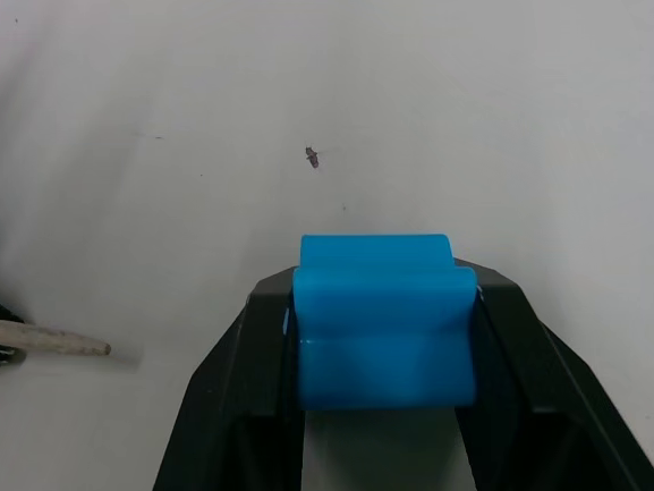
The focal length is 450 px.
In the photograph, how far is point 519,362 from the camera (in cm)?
6.0

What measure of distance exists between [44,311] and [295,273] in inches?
2.86

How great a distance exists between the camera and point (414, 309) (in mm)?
72

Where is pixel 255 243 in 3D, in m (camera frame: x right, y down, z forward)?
(-0.018, -0.001, 0.112)

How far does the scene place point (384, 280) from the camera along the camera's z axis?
0.234 feet

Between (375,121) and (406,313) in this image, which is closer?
(406,313)

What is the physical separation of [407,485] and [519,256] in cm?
5.7

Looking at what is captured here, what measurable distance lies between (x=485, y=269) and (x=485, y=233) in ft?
0.09

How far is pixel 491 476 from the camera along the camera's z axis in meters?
0.07

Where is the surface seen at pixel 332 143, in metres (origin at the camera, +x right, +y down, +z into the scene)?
(0.002, -0.029, 0.126)

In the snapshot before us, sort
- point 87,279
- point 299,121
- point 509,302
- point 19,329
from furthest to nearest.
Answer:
point 299,121 → point 87,279 → point 19,329 → point 509,302

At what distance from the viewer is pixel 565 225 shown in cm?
10.9

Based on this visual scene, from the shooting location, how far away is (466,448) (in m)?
0.08

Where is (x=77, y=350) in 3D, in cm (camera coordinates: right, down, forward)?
(-5.2, 2.2, 9.3)

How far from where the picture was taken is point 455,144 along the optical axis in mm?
122

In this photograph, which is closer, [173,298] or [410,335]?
[410,335]

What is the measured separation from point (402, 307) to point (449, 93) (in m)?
0.09

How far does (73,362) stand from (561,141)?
0.444 ft

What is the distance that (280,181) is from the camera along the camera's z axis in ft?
0.40

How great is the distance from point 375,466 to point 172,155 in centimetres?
9.8

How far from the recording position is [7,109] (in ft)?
0.47

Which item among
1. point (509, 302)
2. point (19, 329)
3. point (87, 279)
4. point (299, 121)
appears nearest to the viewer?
point (509, 302)
